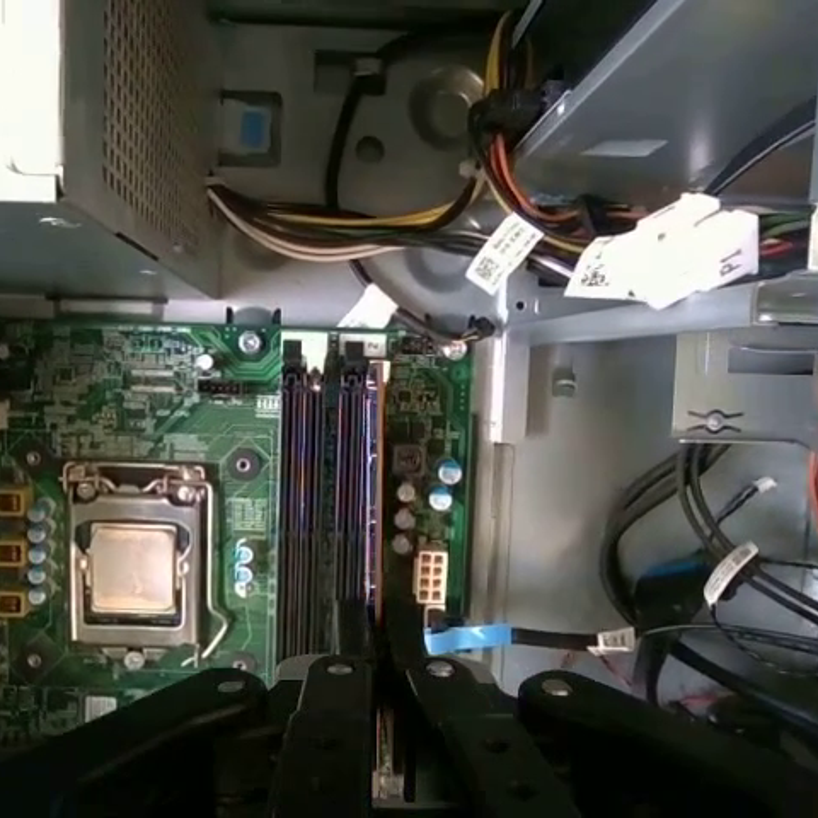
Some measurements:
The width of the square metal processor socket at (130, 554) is 3.1 cm.
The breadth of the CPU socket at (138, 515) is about 4.9 cm.
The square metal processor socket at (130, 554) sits 23.8 cm from the camera.
